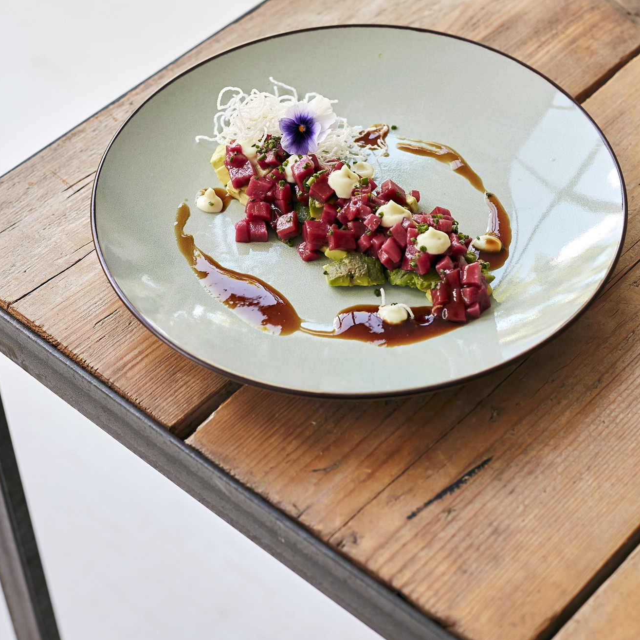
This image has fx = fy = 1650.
Operator: Which one's nearer, the ceramic plate at (419, 105) or the dark rim of plate at (324, 393)?
(1) the ceramic plate (2) the dark rim of plate
Robot: 2
Operator: The spot at pixel (459, 301) is how far from the camera?
(1) 275 mm (2) 830 mm (3) 477 mm
Robot: 2
Operator: i need the depth for the spot at pixel (382, 412)
(1) 493 mm (2) 834 mm
Robot: 2
Operator: How far away does the spot at pixel (422, 101) sit from the point where this was shot?
(1) 609 mm (2) 964 mm (3) 243 mm (4) 385 mm
Robot: 2
Operator: Camera-to-spot at pixel (360, 104) range?
(1) 968 mm (2) 264 mm (3) 506 mm (4) 1852 mm
Robot: 1
Operator: How far do you reckon the ceramic plate at (419, 105) is from the dark rim of plate at (324, 393)?
(1) 146 mm (2) 369 mm (3) 233 mm (4) 586 mm
Robot: 3
